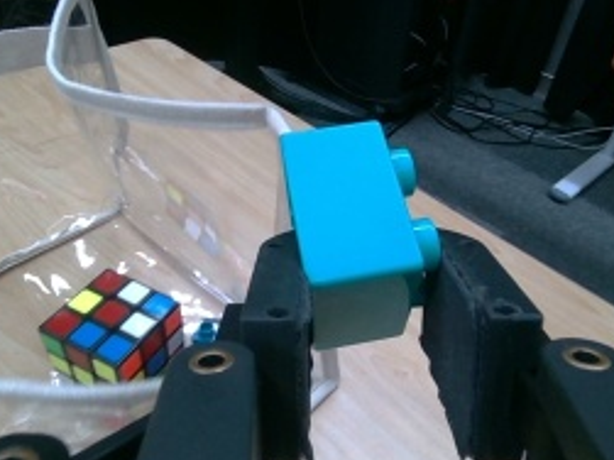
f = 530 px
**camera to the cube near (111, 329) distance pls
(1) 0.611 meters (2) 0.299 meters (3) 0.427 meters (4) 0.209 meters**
2

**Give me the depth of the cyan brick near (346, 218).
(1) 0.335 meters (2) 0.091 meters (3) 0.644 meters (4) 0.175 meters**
2

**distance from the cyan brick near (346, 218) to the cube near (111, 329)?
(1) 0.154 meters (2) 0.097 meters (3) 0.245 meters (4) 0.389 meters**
3

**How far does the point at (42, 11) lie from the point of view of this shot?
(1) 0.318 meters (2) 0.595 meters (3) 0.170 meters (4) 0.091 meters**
1

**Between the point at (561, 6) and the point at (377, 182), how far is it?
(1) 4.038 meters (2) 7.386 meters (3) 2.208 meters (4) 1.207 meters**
3

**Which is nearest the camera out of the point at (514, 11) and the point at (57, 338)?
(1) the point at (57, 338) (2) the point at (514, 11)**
1

